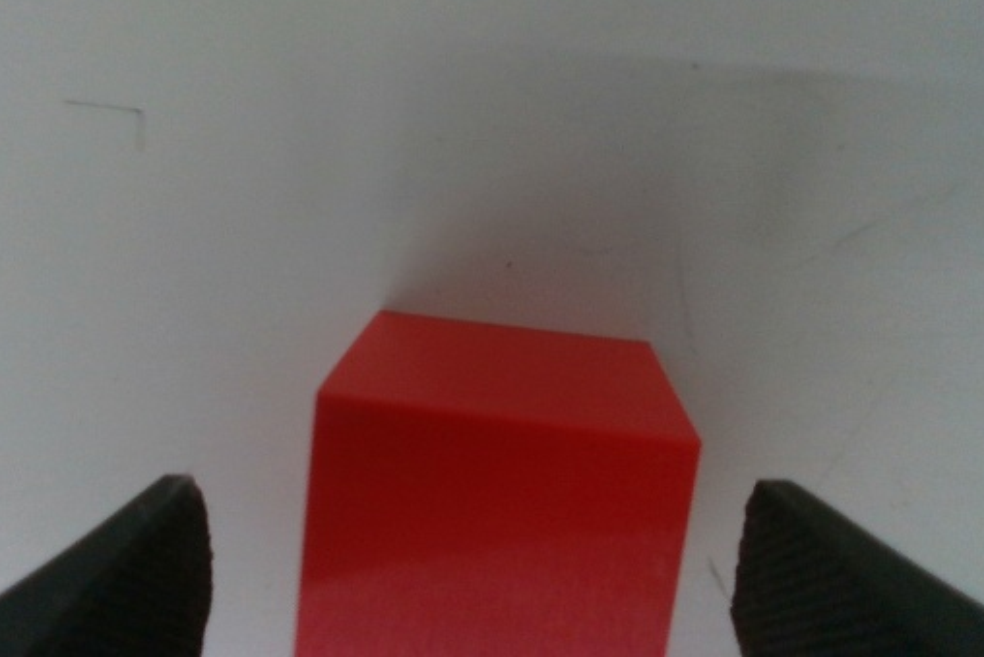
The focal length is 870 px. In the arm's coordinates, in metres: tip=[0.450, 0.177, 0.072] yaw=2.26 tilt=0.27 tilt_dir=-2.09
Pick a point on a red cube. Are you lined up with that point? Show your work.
Red cube: at (496, 493)
Going straight down, the gripper lands at: (467, 549)
Gap right in the picture ≈ 0.004 m
Gap up in the picture ≈ 0.011 m
Picture right, in the arm's axes = (cos(yaw), sin(yaw)) = (cos(2.26), sin(2.26)) = (-0.636, 0.772)
Picture up, in the arm's axes = (-sin(yaw), cos(yaw)) = (-0.772, -0.636)
Move = gap right · picture right + gap up · picture up = 0.004 · (-0.636, 0.772) + 0.011 · (-0.772, -0.636) = (-0.011, -0.004) m
Target = tip + move = (0.450, 0.177) + (-0.011, -0.004) = (0.439, 0.173) m
Distance to move = √((-0.011)² + (-0.004)²) = 0.012 m
Lined up (within 0.02 m)? 0.012 < 0.02, so yes
